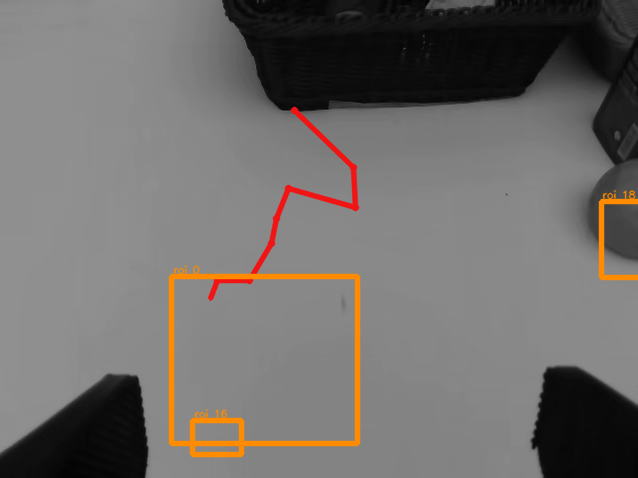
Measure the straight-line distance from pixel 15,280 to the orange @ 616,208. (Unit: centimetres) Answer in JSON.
{"answer_cm": 43.2}

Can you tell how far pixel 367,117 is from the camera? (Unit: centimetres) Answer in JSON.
{"answer_cm": 54.1}

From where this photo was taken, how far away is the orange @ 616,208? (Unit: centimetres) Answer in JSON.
{"answer_cm": 44.4}

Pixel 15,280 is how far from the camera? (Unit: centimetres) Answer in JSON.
{"answer_cm": 42.8}

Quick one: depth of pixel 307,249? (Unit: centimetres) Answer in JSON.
{"answer_cm": 45.5}

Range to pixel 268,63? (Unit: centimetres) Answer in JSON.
{"answer_cm": 48.9}

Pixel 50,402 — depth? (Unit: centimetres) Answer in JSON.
{"answer_cm": 37.9}

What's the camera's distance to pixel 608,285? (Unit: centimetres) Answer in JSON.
{"answer_cm": 44.9}

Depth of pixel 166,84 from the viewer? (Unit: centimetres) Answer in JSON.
{"answer_cm": 55.2}

